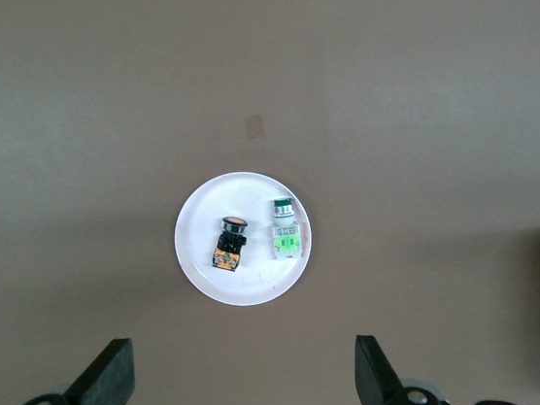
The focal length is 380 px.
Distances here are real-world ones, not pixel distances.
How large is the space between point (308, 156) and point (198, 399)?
39.0cm

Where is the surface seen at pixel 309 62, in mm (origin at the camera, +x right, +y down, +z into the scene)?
(52, -185, 497)

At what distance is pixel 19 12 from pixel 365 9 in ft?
1.467

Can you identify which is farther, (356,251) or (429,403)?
(356,251)

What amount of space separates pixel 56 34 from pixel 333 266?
0.482 meters

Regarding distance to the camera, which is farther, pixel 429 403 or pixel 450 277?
pixel 450 277

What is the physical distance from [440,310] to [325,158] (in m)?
0.278

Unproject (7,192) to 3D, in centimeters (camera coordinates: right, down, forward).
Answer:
(-35.9, -1.3, 51.0)

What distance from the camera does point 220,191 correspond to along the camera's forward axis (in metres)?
0.514

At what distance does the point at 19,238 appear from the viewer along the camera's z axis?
51.8cm

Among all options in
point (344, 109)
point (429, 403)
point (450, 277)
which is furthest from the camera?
point (450, 277)

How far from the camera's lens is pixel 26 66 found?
0.490 meters

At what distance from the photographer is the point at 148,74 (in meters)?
0.495

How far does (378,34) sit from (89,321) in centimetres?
56.3

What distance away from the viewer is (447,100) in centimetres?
50.7

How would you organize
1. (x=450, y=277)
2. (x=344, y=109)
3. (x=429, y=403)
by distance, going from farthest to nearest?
(x=450, y=277) > (x=344, y=109) > (x=429, y=403)

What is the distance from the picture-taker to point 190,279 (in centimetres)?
51.7

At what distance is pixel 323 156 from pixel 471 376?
39.8 cm

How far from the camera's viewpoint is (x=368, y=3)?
48.9cm

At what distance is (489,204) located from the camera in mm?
526

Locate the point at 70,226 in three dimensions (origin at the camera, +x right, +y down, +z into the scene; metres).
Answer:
(-0.276, 0.034, 0.517)

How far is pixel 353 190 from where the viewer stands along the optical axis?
520 mm
